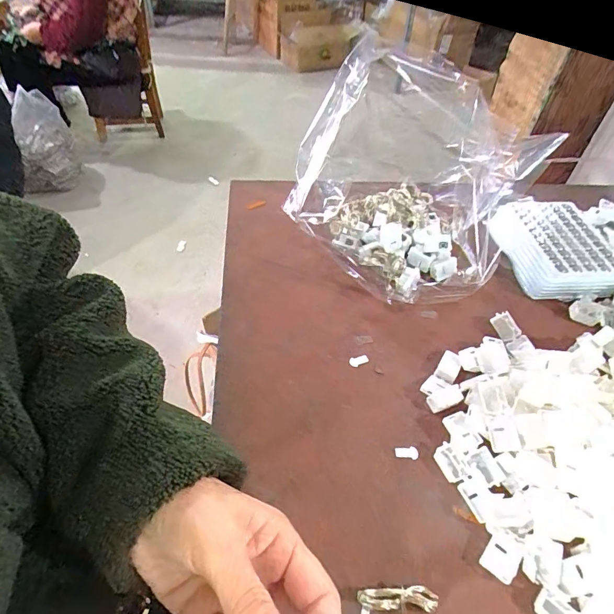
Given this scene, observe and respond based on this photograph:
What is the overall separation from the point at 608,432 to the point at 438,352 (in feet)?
0.448

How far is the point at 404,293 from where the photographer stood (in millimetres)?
415

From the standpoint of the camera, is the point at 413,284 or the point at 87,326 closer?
the point at 87,326

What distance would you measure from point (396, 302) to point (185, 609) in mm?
299

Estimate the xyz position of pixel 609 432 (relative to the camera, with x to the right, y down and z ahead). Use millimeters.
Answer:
(218, 91, 300)

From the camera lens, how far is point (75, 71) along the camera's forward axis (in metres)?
1.674

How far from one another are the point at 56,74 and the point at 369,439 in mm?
2039

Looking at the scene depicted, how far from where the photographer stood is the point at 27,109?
1546mm

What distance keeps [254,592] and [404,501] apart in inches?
5.58

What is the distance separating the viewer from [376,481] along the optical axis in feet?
1.001

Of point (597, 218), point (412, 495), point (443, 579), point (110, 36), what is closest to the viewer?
point (443, 579)

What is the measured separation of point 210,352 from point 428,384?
2.304ft

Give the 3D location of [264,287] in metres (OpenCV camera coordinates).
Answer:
(-0.045, -0.020, 0.436)

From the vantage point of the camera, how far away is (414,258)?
45.2cm

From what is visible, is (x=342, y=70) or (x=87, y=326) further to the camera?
(x=342, y=70)

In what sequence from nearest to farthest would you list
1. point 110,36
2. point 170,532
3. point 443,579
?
point 170,532, point 443,579, point 110,36

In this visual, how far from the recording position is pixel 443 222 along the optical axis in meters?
0.505

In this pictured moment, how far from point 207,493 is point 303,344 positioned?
7.31 inches

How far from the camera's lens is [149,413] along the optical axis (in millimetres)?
238

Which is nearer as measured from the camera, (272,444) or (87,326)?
(87,326)

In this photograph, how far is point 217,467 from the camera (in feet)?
0.765

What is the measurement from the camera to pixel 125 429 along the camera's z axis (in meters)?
0.230

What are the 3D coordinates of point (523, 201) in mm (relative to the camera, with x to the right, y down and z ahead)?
(253, -123, 485)
